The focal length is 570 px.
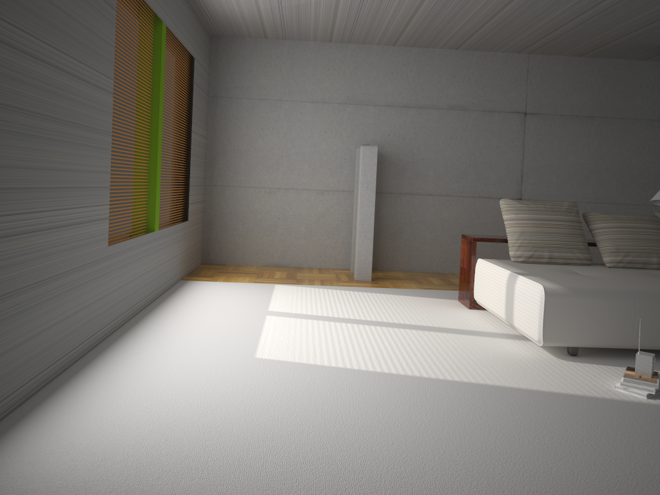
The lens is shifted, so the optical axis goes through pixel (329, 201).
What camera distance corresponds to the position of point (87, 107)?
11.6 ft

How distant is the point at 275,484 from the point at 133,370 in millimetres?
1556

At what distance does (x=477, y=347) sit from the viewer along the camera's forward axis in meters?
4.30

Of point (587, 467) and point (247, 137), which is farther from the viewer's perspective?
point (247, 137)

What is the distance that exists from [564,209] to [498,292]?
1.30m

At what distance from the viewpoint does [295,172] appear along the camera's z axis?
7.93m

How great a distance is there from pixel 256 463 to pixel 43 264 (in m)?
1.57

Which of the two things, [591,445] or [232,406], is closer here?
[591,445]

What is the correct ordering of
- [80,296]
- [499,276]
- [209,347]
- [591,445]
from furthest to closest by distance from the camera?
[499,276] > [209,347] > [80,296] > [591,445]

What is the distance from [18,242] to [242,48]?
18.4 ft

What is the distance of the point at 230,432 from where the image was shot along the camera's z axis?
104 inches

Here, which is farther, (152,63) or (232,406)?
(152,63)

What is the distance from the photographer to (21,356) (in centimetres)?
282

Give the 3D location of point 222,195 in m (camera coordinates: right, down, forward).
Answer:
(-1.50, -0.09, 7.89)

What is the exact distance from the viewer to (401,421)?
2.86 metres

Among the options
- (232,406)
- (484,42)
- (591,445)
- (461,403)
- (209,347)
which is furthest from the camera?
(484,42)

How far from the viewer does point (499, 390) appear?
338 centimetres

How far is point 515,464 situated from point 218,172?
610cm

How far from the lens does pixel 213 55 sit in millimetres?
7823

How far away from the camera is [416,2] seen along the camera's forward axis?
603 cm

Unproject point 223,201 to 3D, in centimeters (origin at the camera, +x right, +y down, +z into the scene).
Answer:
(-147, -1, 790)

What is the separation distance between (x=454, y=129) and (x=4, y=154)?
6369mm

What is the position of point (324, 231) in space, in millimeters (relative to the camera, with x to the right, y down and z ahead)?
(-77, 408, 7973)
